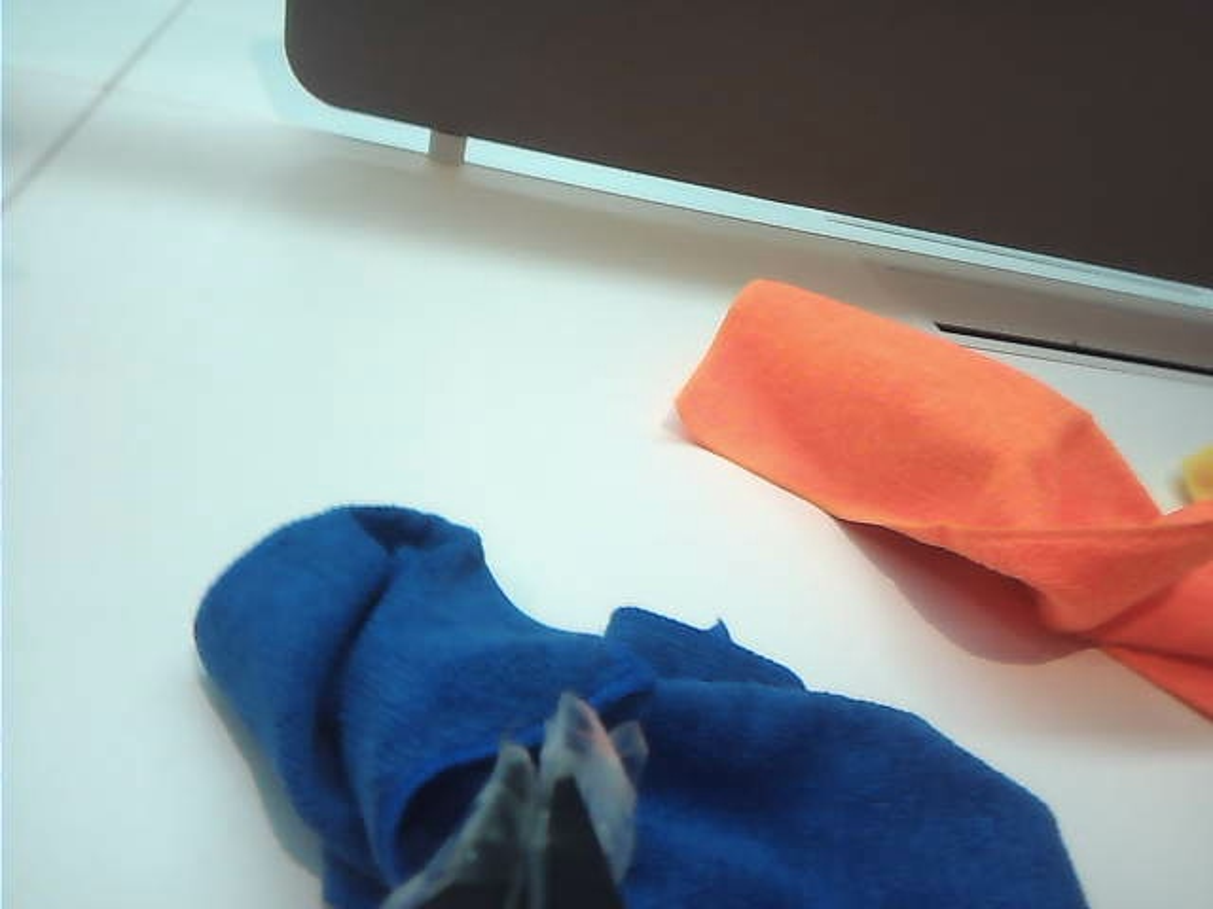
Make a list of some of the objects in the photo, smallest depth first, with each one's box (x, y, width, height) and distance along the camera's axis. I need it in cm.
1. blue cloth: [195, 508, 889, 401], 20.1 cm
2. orange cloth: [679, 282, 534, 434], 35.4 cm
3. dark gray panel: [286, 0, 927, 286], 63.0 cm

